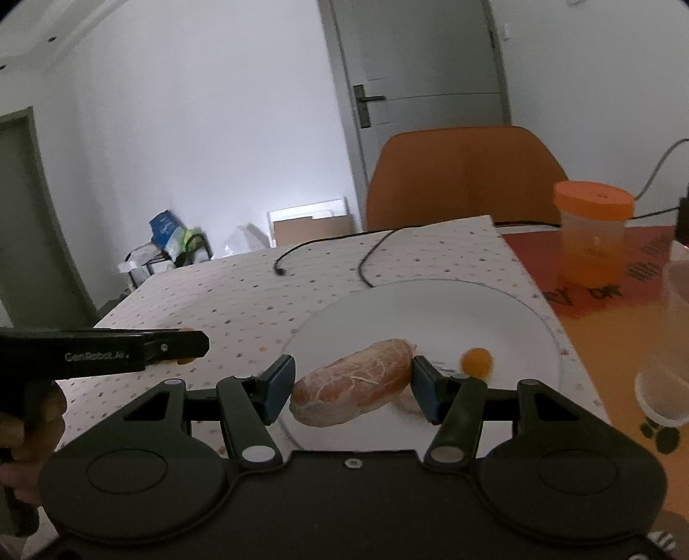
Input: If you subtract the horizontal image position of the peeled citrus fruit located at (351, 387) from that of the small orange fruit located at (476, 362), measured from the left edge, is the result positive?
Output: yes
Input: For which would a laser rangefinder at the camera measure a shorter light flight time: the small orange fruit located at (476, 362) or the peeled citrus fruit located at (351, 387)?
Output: the peeled citrus fruit
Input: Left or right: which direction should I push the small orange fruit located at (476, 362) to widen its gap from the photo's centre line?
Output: right
